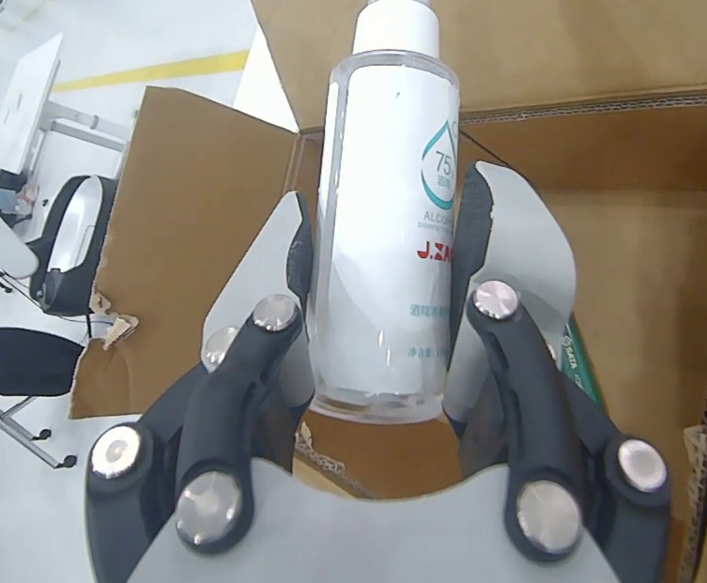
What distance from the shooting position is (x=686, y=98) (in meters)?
0.176

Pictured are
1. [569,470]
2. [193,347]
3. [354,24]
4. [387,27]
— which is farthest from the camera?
[193,347]

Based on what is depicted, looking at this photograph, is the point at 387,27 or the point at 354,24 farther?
the point at 354,24

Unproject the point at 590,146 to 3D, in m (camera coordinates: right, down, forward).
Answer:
(0.147, -0.088, 0.258)

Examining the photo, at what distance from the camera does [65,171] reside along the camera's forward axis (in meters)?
3.159

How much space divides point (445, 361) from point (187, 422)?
0.198 ft

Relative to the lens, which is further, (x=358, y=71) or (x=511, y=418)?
(x=358, y=71)

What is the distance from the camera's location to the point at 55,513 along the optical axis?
245.1 cm

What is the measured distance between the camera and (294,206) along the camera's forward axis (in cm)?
11.9

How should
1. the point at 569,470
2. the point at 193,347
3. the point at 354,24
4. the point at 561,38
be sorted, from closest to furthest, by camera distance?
the point at 569,470 < the point at 561,38 < the point at 354,24 < the point at 193,347

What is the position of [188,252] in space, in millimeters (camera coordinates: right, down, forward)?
(-121, -29, 334)

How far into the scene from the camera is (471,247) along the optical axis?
0.336 ft

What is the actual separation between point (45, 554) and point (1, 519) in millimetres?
760

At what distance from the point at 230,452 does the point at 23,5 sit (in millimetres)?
7457

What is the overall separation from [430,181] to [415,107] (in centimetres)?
2.0

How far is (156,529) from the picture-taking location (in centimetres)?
7.2

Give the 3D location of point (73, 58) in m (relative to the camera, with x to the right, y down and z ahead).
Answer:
(-2.513, -2.029, 3.777)

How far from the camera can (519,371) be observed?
7.6 cm

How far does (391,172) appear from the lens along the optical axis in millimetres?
108

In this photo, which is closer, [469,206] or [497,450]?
[497,450]

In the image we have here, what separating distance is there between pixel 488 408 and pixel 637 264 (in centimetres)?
30.4

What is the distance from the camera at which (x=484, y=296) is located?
8.6cm

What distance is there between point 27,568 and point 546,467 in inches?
133.41
